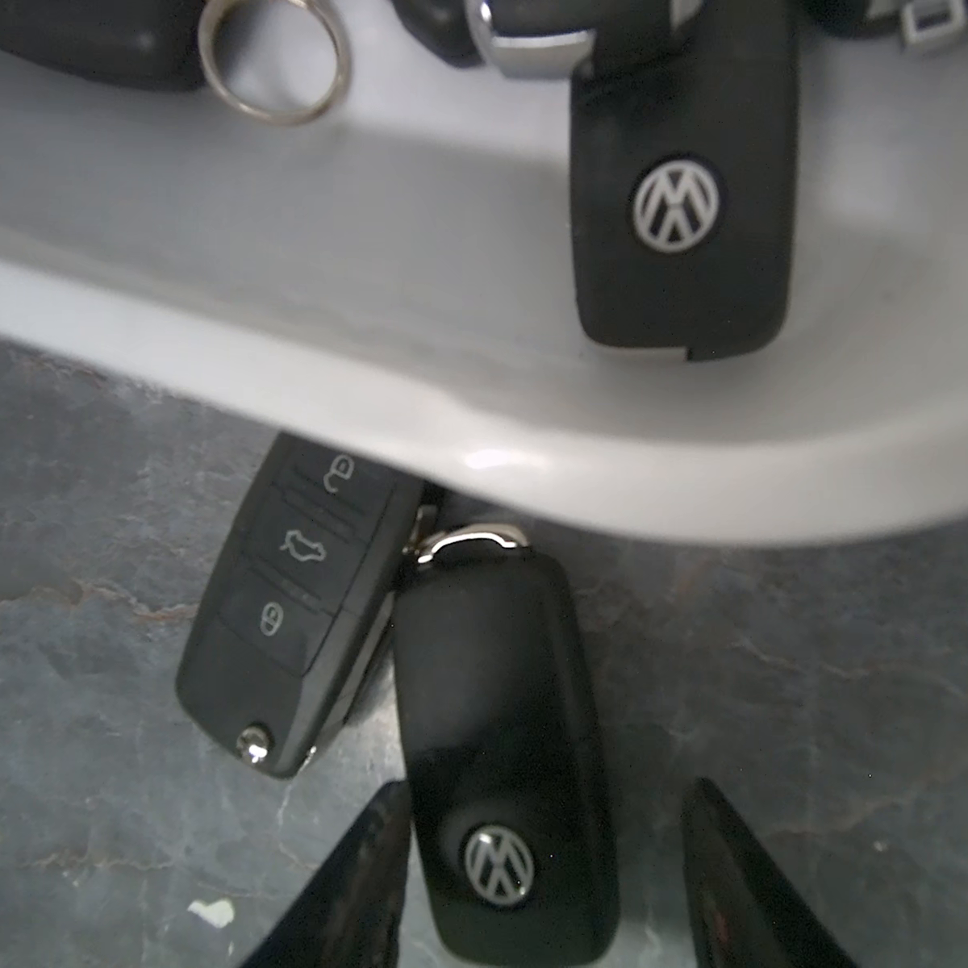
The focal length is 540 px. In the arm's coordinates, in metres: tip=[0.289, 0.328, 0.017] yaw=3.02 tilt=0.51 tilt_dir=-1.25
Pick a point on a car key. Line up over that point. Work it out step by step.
Car key: at (503, 754)
Going straight down, the gripper lands at: (552, 791)
Gap right in the image ≈ -0.006 m
Gap up in the image ≈ 0.008 m
Image right, in the arm's axes = (cos(yaw), sin(yaw)) = (cos(3.02), sin(3.02)) = (-0.993, 0.121)
Image up, in the arm's axes = (-sin(yaw), cos(yaw)) = (-0.121, -0.993)
Move = gap right * image right + gap up * image up = -0.006 * (-0.993, 0.121) + 0.008 * (-0.121, -0.993) = (0.005, -0.009) m
Target = tip + move = (0.289, 0.328) + (0.005, -0.009) = (0.294, 0.319) m
Length of the move = sqrt(0.005^2 + (-0.009)^2) = 0.010 m
Already lined up (within 0.02 m)? 0.010 < 0.02, so yes
